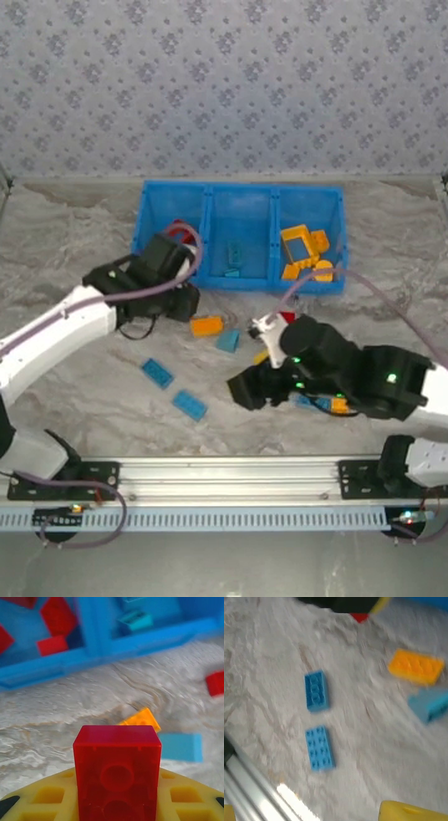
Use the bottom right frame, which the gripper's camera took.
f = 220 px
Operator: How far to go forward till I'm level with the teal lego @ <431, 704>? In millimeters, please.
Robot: Around 166 millimeters.
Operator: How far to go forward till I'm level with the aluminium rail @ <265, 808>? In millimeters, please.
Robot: Around 186 millimeters.
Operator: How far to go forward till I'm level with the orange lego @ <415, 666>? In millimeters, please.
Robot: Around 234 millimeters.
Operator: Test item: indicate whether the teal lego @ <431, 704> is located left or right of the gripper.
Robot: Right.
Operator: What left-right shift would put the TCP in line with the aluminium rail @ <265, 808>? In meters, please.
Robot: Left: 0.061 meters.
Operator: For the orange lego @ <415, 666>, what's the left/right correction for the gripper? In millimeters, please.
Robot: Right: 153 millimeters.
